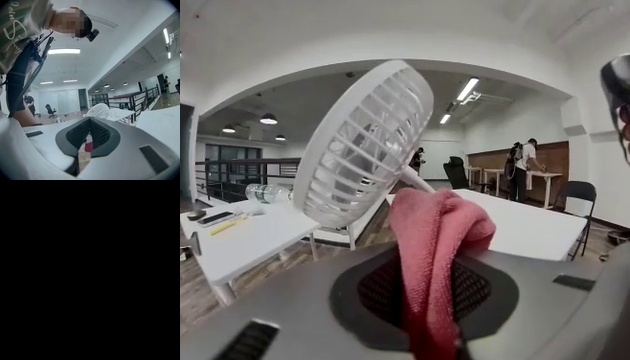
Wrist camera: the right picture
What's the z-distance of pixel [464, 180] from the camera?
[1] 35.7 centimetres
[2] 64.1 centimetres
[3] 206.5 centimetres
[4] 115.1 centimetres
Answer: [3] 206.5 centimetres
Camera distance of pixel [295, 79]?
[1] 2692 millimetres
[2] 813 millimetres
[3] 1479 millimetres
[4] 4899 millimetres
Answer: [3] 1479 millimetres
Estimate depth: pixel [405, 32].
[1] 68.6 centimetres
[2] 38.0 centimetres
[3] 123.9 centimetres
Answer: [3] 123.9 centimetres
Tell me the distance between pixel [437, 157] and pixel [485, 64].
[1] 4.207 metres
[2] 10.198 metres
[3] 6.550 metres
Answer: [1] 4.207 metres
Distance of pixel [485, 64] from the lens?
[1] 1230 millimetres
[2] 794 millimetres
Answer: [1] 1230 millimetres
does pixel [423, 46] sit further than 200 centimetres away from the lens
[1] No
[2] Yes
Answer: [1] No
